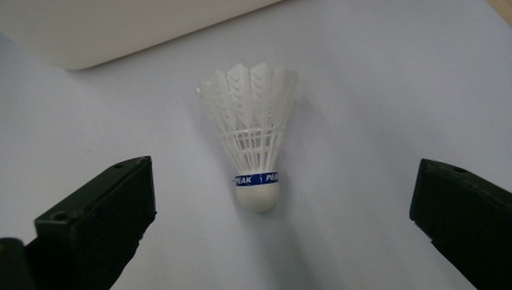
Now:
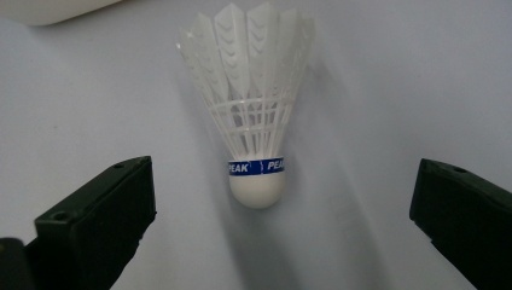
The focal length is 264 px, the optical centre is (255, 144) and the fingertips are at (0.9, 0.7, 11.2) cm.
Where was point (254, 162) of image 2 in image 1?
[255, 175]
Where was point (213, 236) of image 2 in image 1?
[221, 236]
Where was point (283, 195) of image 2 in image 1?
[278, 201]
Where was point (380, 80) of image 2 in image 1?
[354, 110]
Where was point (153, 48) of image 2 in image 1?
[171, 88]
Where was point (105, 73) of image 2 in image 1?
[131, 106]
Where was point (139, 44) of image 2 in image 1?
[159, 84]
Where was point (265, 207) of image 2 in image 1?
[263, 210]
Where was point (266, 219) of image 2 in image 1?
[265, 220]
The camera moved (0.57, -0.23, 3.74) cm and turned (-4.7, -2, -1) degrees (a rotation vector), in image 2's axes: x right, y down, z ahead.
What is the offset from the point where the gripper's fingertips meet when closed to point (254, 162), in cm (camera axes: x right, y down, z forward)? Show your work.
In image 1: (255, 175)
Lens distortion: small
Without the rotation = (255, 175) rotated by (4.7, 2, 1) degrees = (264, 153)
Parallax in x = 264 - 254 = 10 px
Pixels from centre = 264 - 255 = 9 px
Depth = (focal length * move right - pixels from centre * move ahead) / parallax = (264 * 0.57 - 9 * 3.74) / 10 = (150.48 - 33.66) / 10 = 116.82 / 10 = 11.7 cm
Right of the camera = (x - centre x) * depth / focal length = (254 - 255) * 11.7 / 264 = 0.0 cm
Down from the camera = (y - centre y) * depth / focal length = (162 - 144) * 11.7 / 264 = 0.8 cm
Offset = (right, down, depth) - fingertips = (0.0, 0.8, 11.7) - (0.9, 0.7, 11.2) = (-0.9, 0.1, 0.5) cm
Between the fingers? yes
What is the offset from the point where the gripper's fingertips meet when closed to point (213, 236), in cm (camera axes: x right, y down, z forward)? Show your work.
In image 1: (221, 236)
Lens distortion: small
Without the rotation = (221, 236) rotated by (4.7, 2, 1) degrees = (230, 212)
Parallax in y = 212 - 236 = -24 px
Pixels from centre = 212 - 144 = 68 px
Depth = (focal length * move down - pixels from centre * move ahead) / parallax = (264 * (-0.23) - 68 * 3.74) / (-24) = (-60.72 - 254.32) / (-24) = -315.04 / (-24) = 13.1 cm
Right of the camera = (x - centre x) * depth / focal length = (213 - 255) * 13.1 / 264 = -2.1 cm
Down from the camera = (y - centre y) * depth / focal length = (236 - 144) * 13.1 / 264 = 4.6 cm
Offset = (right, down, depth) - fingertips = (-2.1, 4.6, 13.1) - (0.9, 0.7, 11.2) = (-3.0, 3.9, 1.9) cm
Between the fingers? no
